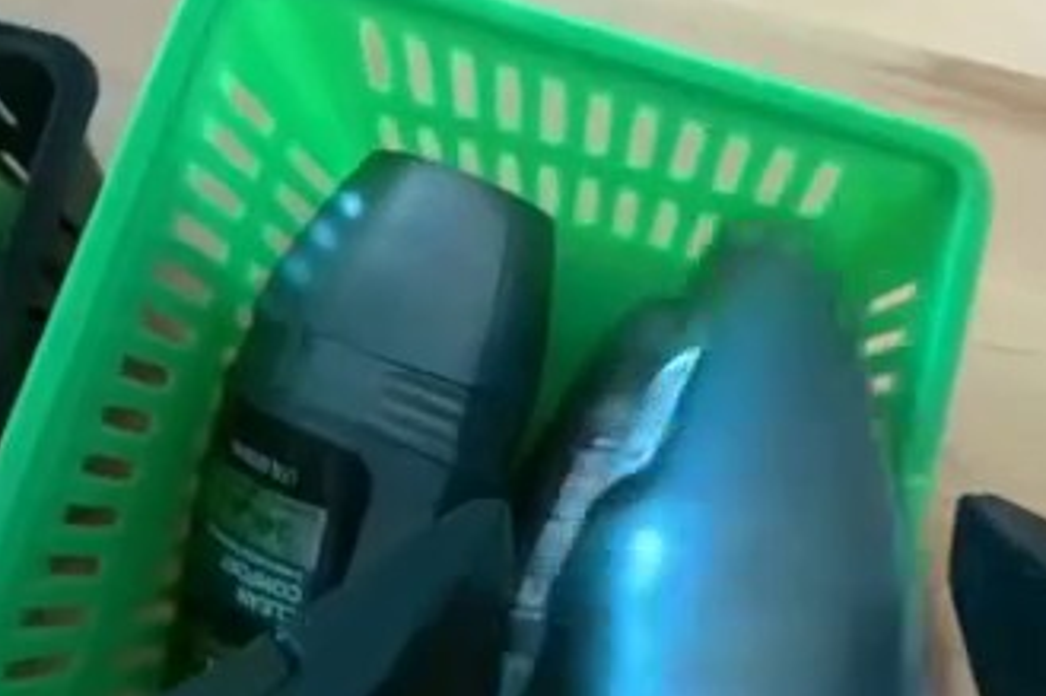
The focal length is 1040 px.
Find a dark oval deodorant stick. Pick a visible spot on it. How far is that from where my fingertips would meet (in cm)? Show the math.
Where the fingertips would meet: at (757, 558), depth ≈ 10.9 cm
Dark oval deodorant stick: at (360, 402), depth ≈ 14.4 cm
Forward = object depth - fingertip depth = 14.4 - 10.9 = 3.5 cm
Right of the fingertips ≈ -5.2 cm
Down from the fingertips ≈ -1.6 cm
Total distance = √(forward² + right² + down²) = √(3.5² + (-5.2)² + (-1.6)²) = 6.5 cm
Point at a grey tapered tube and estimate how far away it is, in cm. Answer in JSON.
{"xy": [710, 608], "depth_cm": 10.5}
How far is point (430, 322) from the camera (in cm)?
14.6
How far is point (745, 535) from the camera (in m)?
0.109
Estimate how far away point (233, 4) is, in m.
0.139
